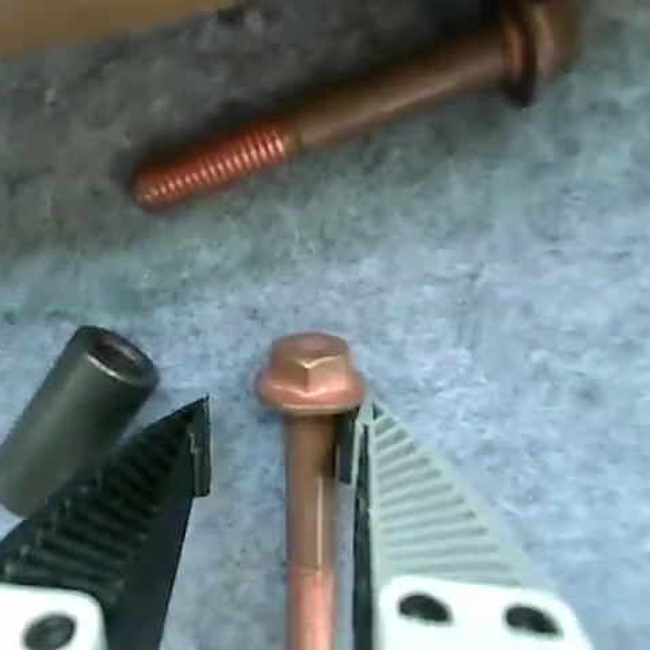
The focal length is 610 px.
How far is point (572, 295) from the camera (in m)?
0.11
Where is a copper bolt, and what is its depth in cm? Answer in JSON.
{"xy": [312, 405], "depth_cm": 10.7}
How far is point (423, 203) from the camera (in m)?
0.11
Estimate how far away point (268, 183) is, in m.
0.11
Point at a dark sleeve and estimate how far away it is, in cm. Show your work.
Location: (72, 420)
Opposite edges: (8, 510), (129, 340)
Size in pixels = √((129 - 8)² + (510 - 340)²) = 209 px
Real size ≈ 3.8 cm
Depth = focal length · real size / size in pixels = 610 · 3.8 / 209 = 11.1 cm
